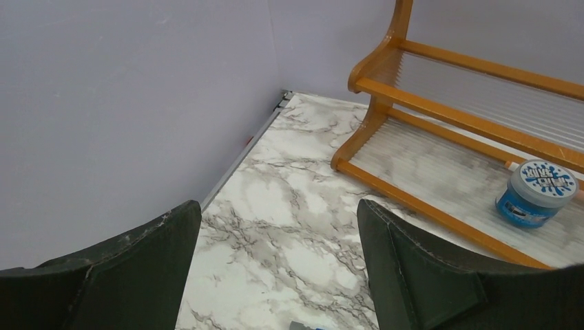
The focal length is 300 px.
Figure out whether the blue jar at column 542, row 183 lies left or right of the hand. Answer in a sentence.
Relative to my fingers, the blue jar at column 542, row 183 is on my right.
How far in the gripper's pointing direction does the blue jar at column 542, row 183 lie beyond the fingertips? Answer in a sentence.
In the gripper's forward direction, the gap from the tips to the blue jar at column 542, row 183 measures 13.3 cm.
